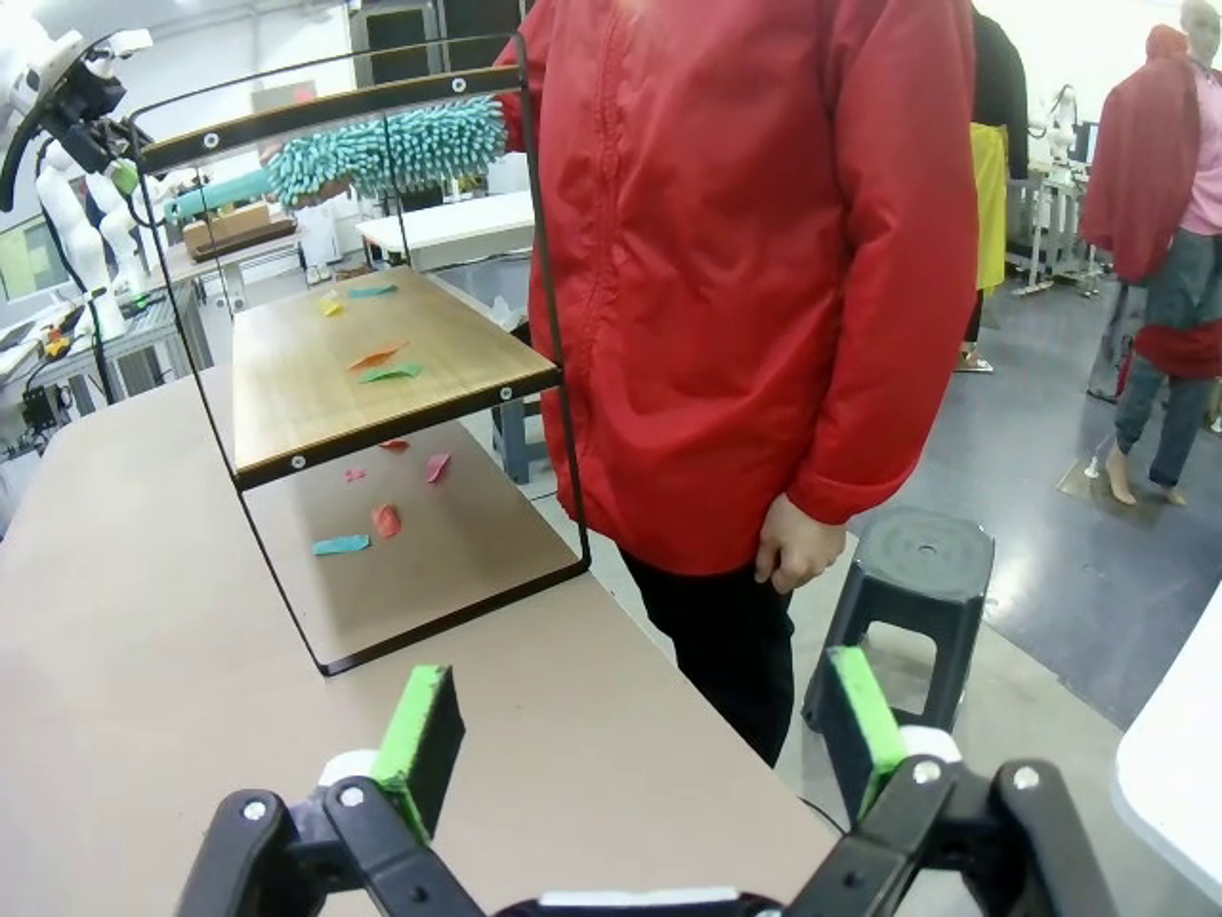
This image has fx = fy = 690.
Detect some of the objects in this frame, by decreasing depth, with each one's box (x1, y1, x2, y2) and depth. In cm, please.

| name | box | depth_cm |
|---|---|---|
| mannequin | [1086, 25, 1188, 405] | 225.3 |
| gray plastic stool | [802, 508, 995, 732] | 112.7 |
| red paper scrap | [372, 504, 401, 539] | 58.5 |
| green paper scrap | [313, 535, 370, 556] | 55.6 |

